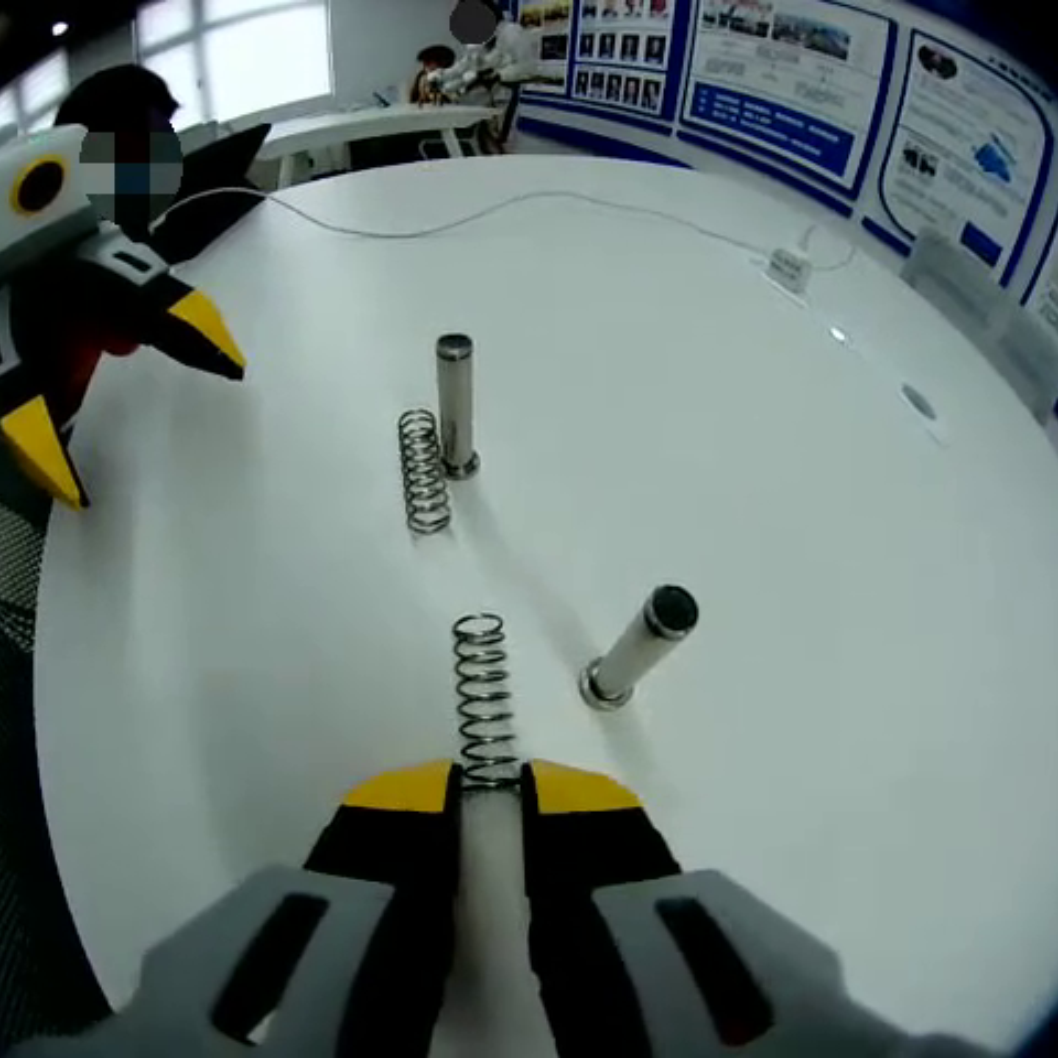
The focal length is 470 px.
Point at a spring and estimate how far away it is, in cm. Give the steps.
Position in the image: (481, 695)
Edge pixels: (458, 703), (511, 700)
Size in pixels = √((511 - 458)² + (703 - 700)²) = 53 px
Physical size ≈ 1.6 cm
Depth = focal length × physical size / size in pixels = 470 × 1.6 / 53 = 14.2 cm
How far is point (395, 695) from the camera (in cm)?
13.6
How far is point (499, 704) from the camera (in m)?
0.136
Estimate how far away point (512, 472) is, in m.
0.185
